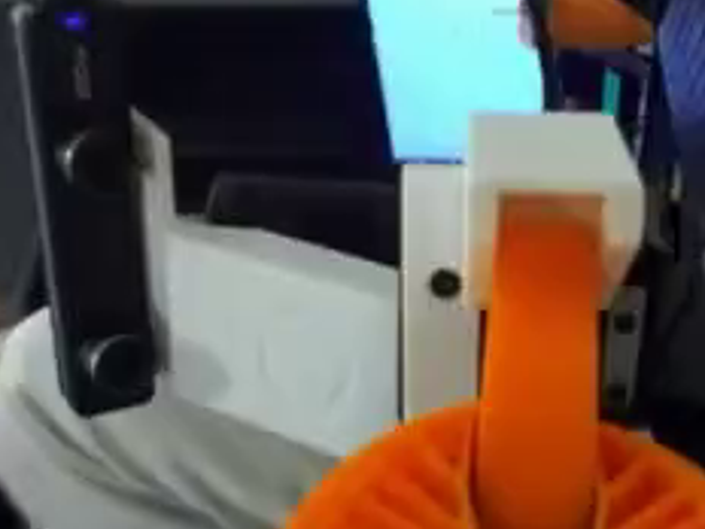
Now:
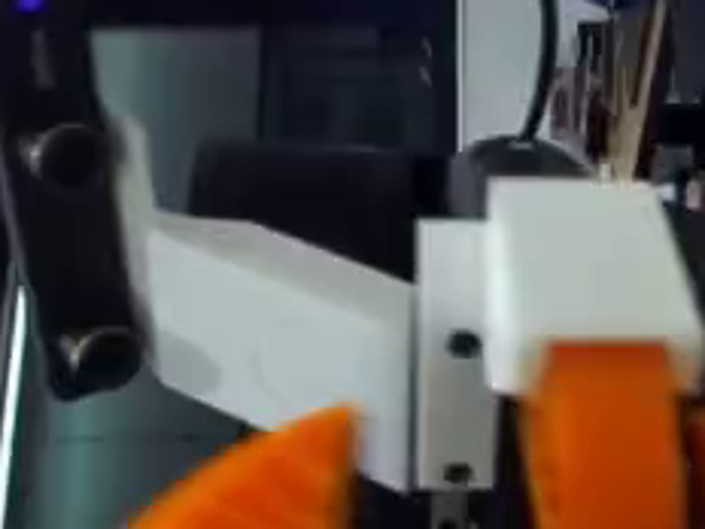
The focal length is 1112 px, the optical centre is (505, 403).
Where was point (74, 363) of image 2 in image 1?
[92, 366]
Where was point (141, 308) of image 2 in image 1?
[158, 315]
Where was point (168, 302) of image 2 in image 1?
[182, 304]
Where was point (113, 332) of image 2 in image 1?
[129, 339]
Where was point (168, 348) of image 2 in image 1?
[181, 354]
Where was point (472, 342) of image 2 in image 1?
[453, 280]
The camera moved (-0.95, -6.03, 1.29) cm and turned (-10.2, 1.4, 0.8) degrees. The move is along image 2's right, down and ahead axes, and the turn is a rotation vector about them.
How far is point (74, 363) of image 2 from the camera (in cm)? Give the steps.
Match in image 1: (92, 366)
Lens distortion: small
Without the rotation = (92, 366) rotated by (10.2, -1.4, -0.8) degrees = (49, 169)
Shift in y = 169 − 363 = -194 px
Pixels from centre = 169 − 403 = -234 px
Depth = (focal length × move down − pixels from centre × move ahead) / shift = (1112 × (-6.03) − (-234) × 1.29) / (-194) = (-6705.36 − (-301.86)) / (-194) = -6403.5 / (-194) = 33.0 cm
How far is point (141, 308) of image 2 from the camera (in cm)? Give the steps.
Match in image 1: (158, 315)
Lens distortion: small
Without the rotation = (158, 315) rotated by (10.2, -1.4, -0.8) degrees = (114, 114)
Shift in y = 114 − 308 = -194 px
Pixels from centre = 114 − 403 = -289 px
Depth = (focal length × move down − pixels from centre × move ahead) / shift = (1112 × (-6.03) − (-289) × 1.29) / (-194) = (-6705.36 − (-372.81)) / (-194) = -6332.55 / (-194) = 32.6 cm
